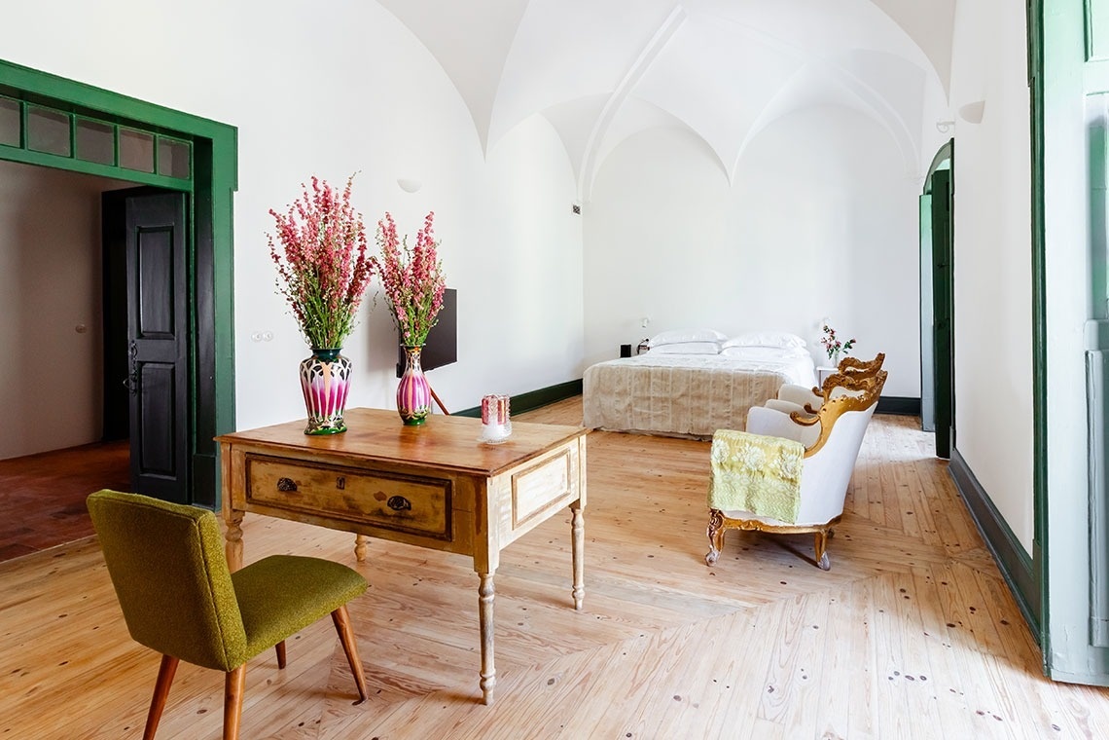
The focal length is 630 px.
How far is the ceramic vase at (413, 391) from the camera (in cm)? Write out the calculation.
Opposite edges: (414, 347), (413, 425)
Actual size ≈ 29.2 cm
Size in the image = sqrt((414 - 413)^2 + (425 - 347)^2) = 78 px
Distance from the camera = focal length * actual size / size in the image = 630 * 29.2 / 78 = 235.8 cm
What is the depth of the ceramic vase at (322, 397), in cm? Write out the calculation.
Opposite edges: (325, 349), (325, 435)
Actual size ≈ 29.6 cm
Size in the image = 435 - 349 = 86 px
Distance from the camera = focal length * actual size / size in the image = 630 * 29.6 / 86 = 216.8 cm
